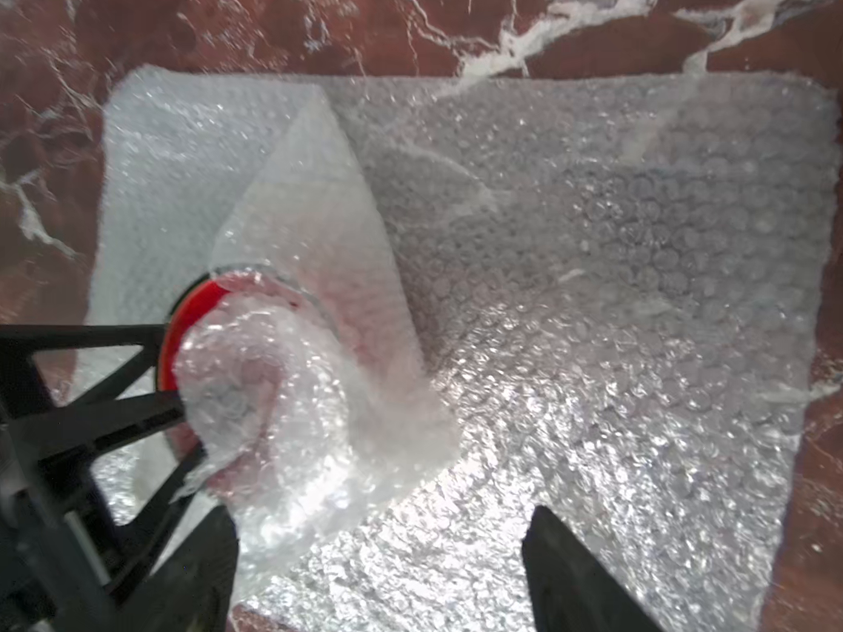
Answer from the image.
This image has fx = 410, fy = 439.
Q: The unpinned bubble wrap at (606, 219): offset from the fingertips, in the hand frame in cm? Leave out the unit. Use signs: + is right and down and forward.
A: [10.9, -3.0, 12.9]
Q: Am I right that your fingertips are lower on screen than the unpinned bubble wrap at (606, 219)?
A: yes
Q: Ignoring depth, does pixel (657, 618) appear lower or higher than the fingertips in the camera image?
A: lower
